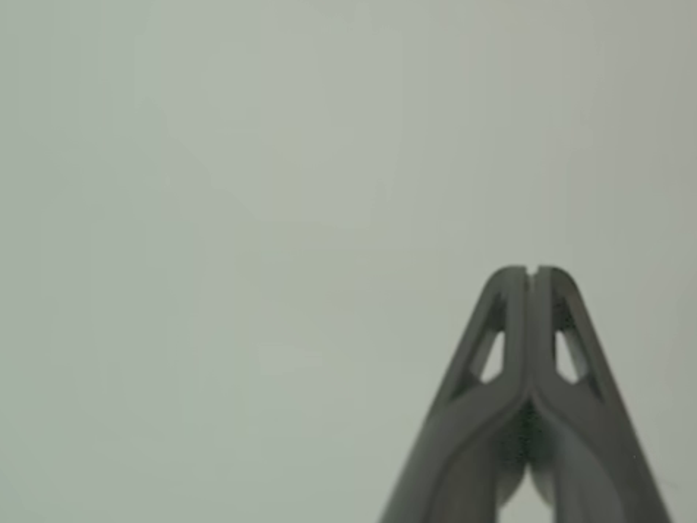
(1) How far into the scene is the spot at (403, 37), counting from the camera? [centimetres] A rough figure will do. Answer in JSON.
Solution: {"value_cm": 57}
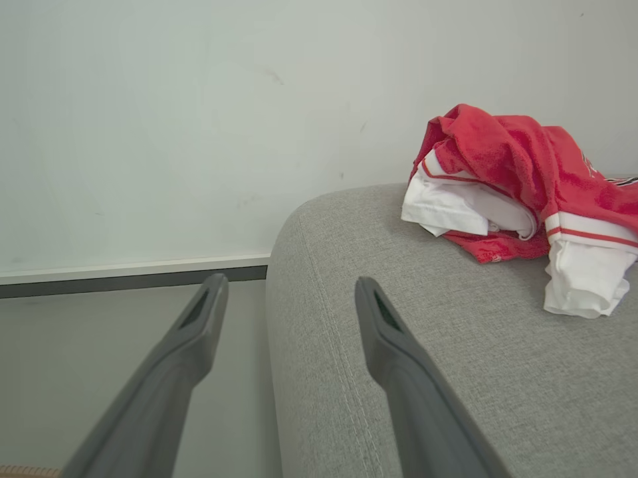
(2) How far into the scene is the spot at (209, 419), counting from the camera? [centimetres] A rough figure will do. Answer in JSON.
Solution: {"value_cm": 46}
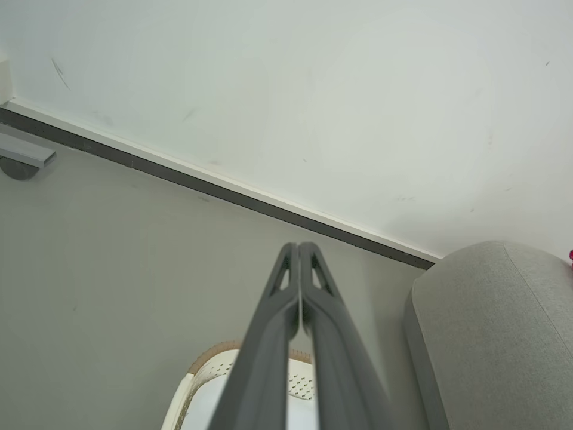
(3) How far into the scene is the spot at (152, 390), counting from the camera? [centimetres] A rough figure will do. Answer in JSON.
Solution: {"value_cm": 42}
